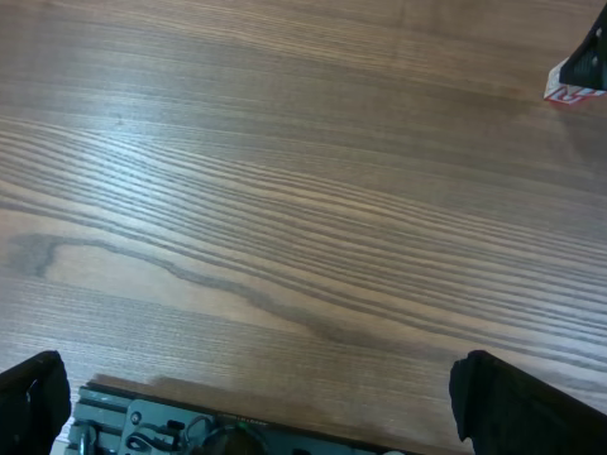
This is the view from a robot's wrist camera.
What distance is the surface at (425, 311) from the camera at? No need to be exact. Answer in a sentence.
The estimated depth of the surface at (425, 311) from the camera is 40 cm.

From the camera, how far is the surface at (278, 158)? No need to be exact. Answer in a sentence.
Along the camera's viewing axis, the surface at (278, 158) is 40 cm out.

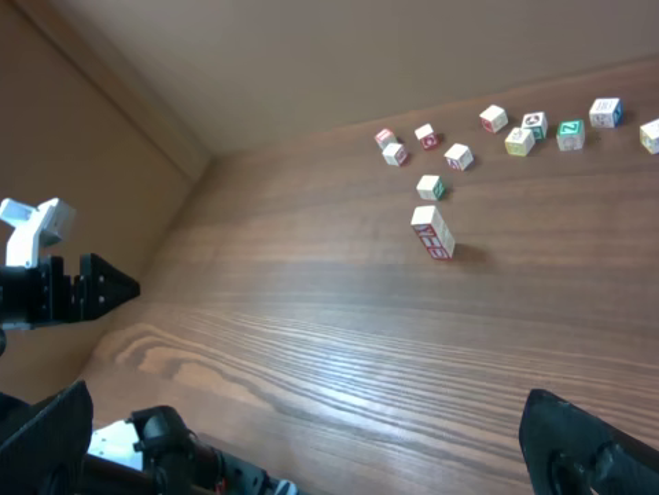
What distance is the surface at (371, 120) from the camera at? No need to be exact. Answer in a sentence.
The estimated depth of the surface at (371, 120) from the camera is 100 cm.

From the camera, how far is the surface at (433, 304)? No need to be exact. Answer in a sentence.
Along the camera's viewing axis, the surface at (433, 304) is 64 cm out.

